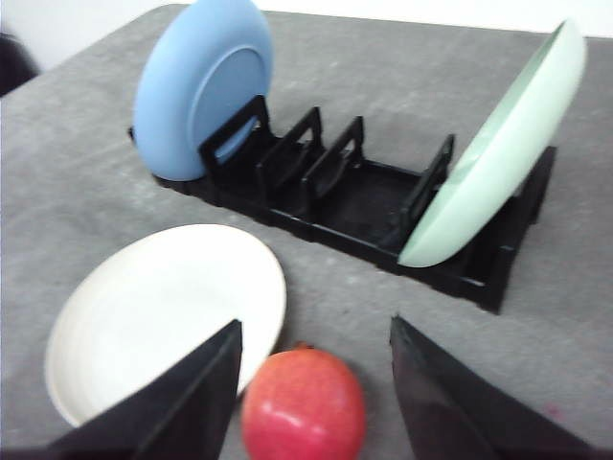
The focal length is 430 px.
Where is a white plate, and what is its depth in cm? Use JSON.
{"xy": [160, 296], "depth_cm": 40.5}
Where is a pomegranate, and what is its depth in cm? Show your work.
Location: (303, 406)
Edge pixels: (243, 402), (363, 402)
Apparent size = 363 - 243 = 120 px
Real size ~ 7.2 cm
Depth = focal length * real size / apparent size = 430 * 7.2 / 120 = 25.8 cm
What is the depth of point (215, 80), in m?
0.382
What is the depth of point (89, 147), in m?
0.607
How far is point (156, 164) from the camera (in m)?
0.409
